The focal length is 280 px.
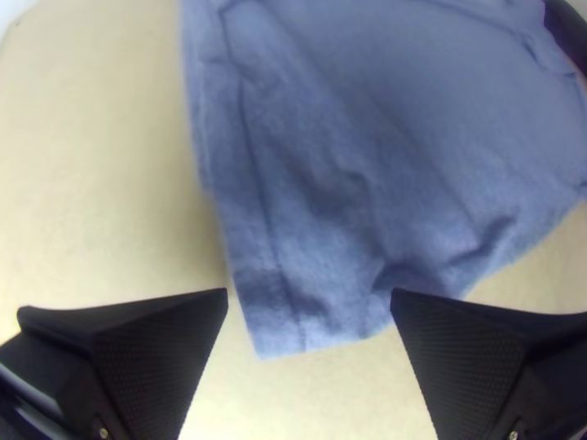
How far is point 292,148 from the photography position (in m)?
0.142

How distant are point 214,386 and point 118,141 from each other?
13.7 centimetres

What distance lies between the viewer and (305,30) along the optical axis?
165 millimetres

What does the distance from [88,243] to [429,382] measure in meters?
0.162

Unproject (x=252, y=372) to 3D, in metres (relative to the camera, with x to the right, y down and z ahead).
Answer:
(-0.020, 0.073, 0.120)

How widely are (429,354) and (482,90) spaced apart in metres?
0.229

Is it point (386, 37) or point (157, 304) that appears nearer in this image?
point (157, 304)

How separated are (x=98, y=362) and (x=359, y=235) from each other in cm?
12.1

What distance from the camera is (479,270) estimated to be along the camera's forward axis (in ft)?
0.468

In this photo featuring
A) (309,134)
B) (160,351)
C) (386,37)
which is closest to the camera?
(160,351)

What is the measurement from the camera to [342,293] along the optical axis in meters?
0.125

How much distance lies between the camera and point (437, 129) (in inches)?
6.50

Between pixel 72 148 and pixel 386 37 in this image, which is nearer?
pixel 72 148

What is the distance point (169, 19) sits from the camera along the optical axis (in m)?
0.152

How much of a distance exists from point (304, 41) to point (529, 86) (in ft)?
0.918

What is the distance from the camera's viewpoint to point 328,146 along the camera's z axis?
0.480ft

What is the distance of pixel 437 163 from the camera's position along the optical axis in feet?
0.519

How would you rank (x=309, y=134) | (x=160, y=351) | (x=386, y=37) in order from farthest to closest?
(x=386, y=37) > (x=309, y=134) > (x=160, y=351)

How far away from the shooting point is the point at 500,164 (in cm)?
17.1

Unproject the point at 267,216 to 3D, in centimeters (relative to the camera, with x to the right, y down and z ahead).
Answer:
(-1.2, -0.2, 13.1)

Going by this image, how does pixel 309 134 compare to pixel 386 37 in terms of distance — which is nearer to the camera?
pixel 309 134

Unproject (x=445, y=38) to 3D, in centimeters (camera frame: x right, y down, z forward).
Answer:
(14.1, -17.3, 19.6)
